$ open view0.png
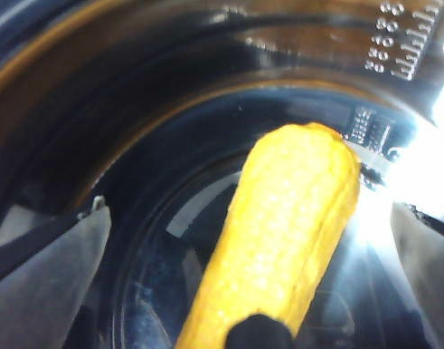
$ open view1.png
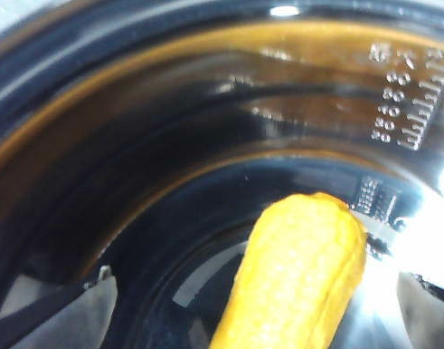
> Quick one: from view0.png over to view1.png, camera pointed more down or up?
Up
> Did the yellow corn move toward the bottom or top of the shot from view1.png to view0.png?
Top
